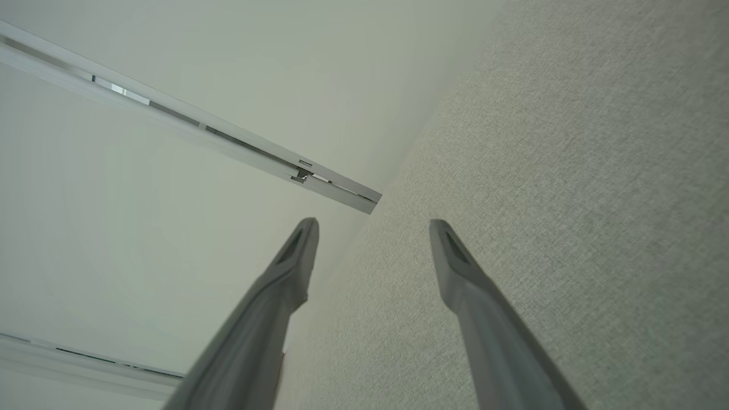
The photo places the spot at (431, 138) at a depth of 15 in.
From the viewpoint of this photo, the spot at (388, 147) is 29 in away.
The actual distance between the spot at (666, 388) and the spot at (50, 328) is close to 57 in.
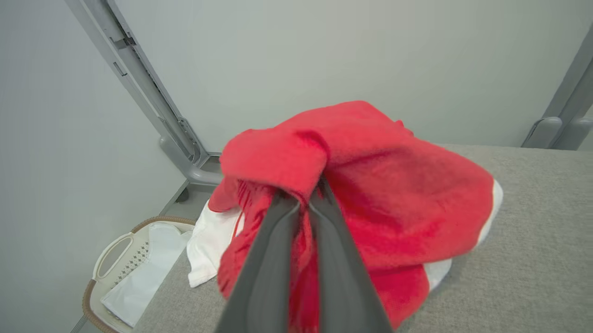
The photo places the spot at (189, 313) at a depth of 7 in.
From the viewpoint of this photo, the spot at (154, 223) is 21 in away.
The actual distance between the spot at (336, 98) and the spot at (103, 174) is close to 22 in.
